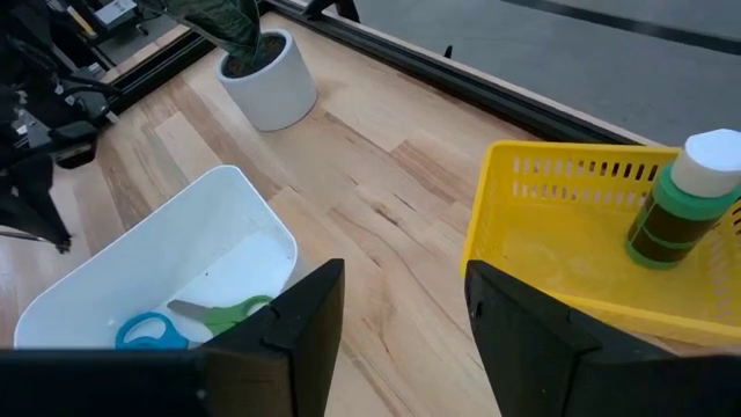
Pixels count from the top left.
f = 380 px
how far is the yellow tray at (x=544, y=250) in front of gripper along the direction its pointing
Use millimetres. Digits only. 152
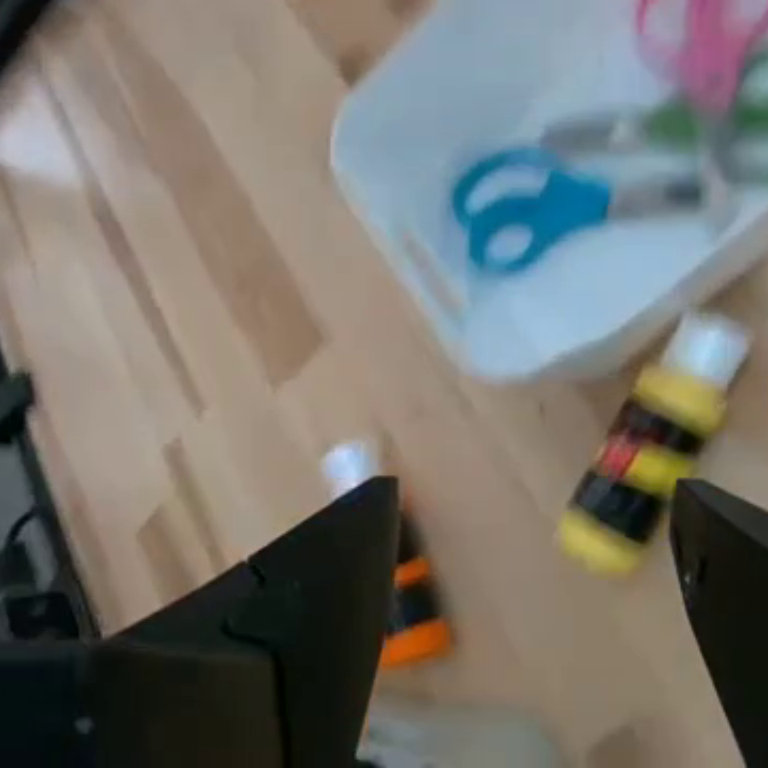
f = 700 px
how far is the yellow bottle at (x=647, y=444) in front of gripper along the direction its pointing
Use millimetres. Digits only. 131
